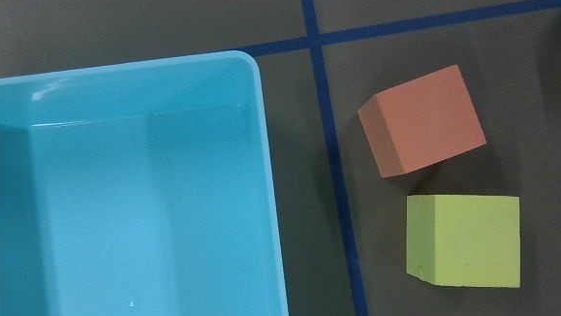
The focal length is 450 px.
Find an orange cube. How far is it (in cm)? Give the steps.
Location: (421, 122)
Endpoints: (369, 141), (472, 103)
Size in the image = √((472 - 369)² + (141 - 103)²) = 110 px
Physical size ≈ 7.9 cm
Depth = focal length × physical size / size in the image = 450 × 7.9 / 110 = 32.3 cm
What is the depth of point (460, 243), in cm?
31.8
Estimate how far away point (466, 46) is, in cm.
37.9
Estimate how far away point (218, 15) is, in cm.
37.9
